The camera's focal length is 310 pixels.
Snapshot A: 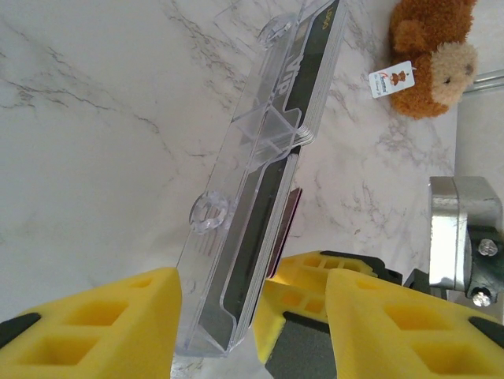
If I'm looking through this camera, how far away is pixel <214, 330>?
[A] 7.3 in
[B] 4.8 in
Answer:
[B]
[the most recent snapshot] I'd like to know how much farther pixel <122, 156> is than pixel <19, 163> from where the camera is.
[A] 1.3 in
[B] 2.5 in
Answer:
[A]
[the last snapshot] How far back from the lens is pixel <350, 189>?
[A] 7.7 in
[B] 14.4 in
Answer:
[B]
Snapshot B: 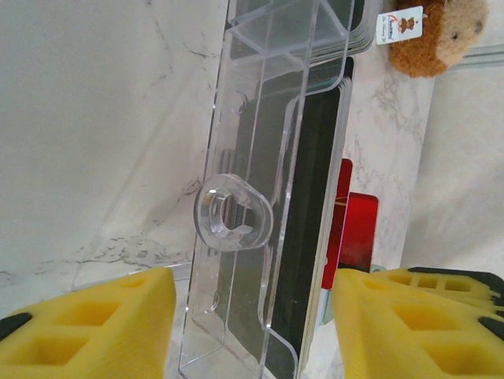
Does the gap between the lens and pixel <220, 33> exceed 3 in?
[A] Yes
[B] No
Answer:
[A]
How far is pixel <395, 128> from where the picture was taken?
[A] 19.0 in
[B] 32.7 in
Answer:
[A]
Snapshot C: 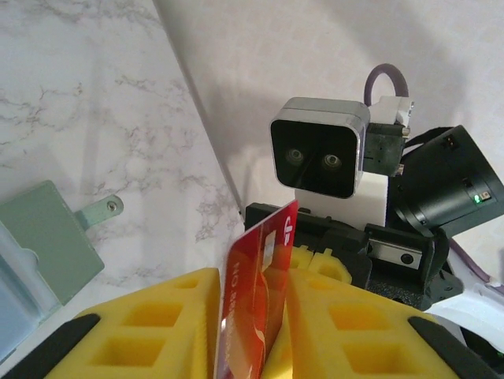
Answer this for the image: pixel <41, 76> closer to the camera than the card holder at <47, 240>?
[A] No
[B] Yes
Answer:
[A]
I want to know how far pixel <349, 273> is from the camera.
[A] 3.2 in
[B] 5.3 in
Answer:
[B]
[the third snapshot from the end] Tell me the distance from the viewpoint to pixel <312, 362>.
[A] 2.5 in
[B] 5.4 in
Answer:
[B]
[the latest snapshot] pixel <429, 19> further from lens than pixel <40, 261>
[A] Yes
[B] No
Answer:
[A]
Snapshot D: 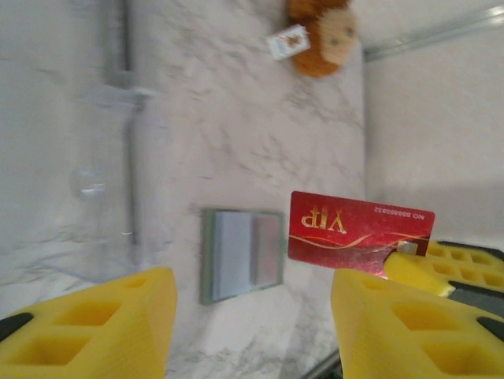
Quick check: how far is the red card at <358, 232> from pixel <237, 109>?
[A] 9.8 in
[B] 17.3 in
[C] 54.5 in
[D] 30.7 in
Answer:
[A]
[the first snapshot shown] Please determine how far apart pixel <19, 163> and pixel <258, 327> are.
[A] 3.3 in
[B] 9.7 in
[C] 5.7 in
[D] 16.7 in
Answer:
[C]
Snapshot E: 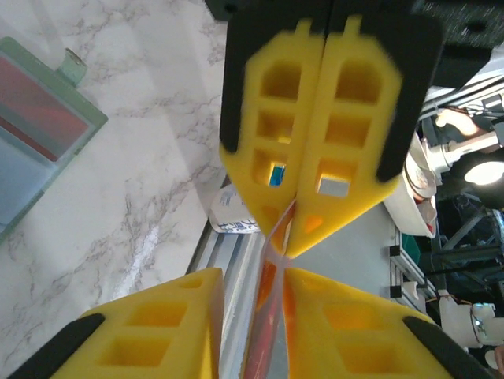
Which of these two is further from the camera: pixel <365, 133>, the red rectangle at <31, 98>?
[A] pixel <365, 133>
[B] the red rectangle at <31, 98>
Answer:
[B]
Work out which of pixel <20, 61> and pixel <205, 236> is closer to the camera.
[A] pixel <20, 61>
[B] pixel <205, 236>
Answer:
[A]
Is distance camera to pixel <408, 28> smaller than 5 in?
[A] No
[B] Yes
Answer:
[B]
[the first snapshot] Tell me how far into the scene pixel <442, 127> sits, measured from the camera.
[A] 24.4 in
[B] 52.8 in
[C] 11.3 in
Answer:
[A]
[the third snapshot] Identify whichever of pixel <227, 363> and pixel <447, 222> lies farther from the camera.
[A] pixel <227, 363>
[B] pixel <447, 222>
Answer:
[B]
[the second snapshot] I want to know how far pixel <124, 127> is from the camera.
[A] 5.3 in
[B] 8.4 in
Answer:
[A]
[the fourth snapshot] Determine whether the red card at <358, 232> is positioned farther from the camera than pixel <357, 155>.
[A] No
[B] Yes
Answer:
[A]
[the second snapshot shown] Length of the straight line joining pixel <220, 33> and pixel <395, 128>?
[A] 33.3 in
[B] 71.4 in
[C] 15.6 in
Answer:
[C]
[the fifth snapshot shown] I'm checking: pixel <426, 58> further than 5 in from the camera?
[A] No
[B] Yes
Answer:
[A]
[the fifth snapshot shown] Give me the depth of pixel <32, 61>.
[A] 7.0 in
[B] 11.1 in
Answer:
[B]
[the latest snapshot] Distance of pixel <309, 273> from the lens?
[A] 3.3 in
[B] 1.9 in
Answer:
[A]
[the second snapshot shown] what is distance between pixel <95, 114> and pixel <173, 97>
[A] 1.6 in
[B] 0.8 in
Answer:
[A]
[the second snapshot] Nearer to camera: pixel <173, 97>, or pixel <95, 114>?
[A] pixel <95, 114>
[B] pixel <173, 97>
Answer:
[A]
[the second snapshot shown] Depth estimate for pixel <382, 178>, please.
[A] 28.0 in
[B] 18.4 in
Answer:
[B]
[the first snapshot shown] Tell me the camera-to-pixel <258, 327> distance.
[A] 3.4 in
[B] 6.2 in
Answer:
[B]
